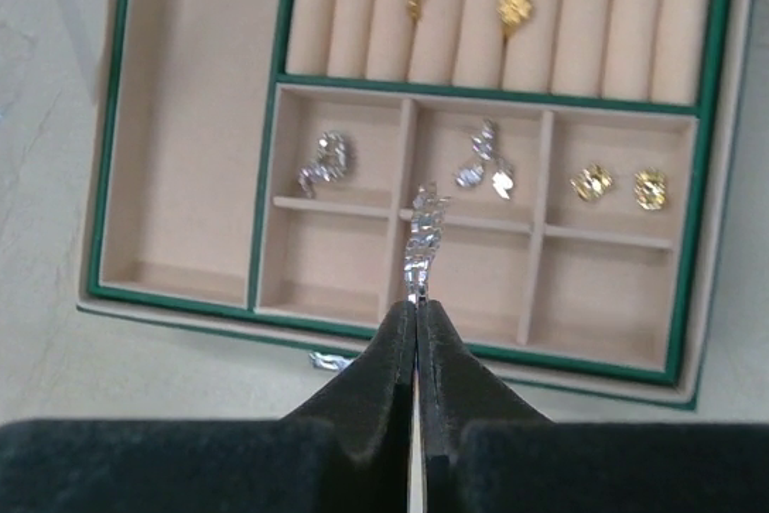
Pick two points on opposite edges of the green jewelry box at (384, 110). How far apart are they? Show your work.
True size: about 22.1 cm
Endpoints: (106, 75), (730, 154)
Apparent size = sqrt((730 - 106)^2 + (154 - 75)^2) = 629 px
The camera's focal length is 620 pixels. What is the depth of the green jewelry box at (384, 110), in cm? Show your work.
Depth = focal length * true size / apparent size = 620 * 22.1 / 629 = 21.8 cm
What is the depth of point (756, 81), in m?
0.24
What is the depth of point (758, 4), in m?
0.24
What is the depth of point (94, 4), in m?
0.29
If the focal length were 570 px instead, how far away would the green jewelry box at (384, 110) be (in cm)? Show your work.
Depth = focal length * true size / apparent size = 570 * 22.1 / 629 = 20.0 cm
